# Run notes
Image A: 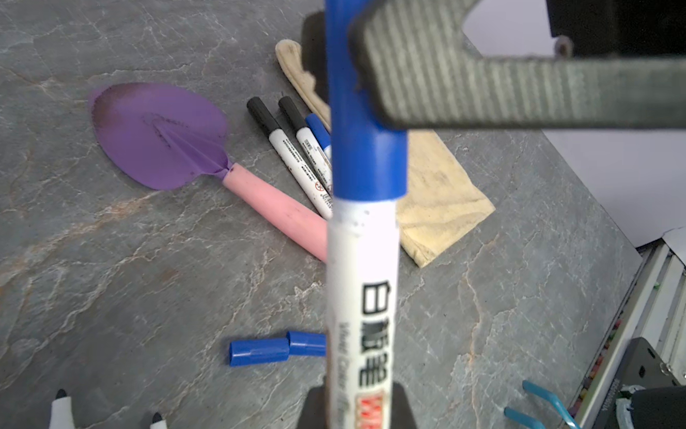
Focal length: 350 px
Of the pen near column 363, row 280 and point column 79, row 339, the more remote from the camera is point column 79, row 339.
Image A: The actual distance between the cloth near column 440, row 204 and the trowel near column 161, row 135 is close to 24.0 cm.
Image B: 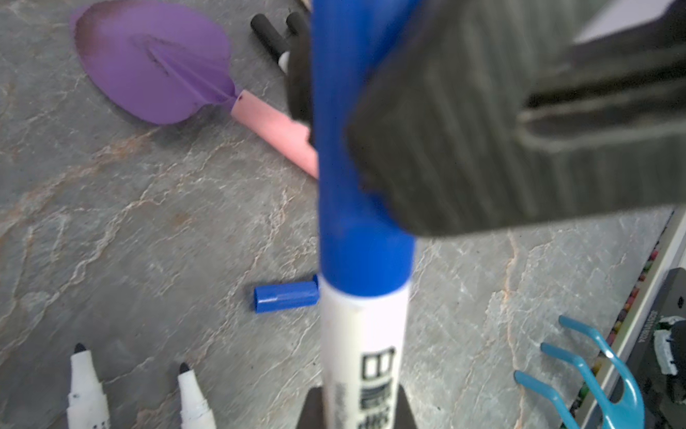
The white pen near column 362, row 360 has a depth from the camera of 5.3 cm.
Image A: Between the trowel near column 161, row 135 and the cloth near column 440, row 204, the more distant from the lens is the cloth.
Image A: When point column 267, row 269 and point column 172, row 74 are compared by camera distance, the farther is point column 172, row 74.
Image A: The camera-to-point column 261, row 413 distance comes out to 20.4 cm.
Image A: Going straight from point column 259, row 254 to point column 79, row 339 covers 10.6 cm.
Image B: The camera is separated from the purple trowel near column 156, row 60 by 19.6 cm.
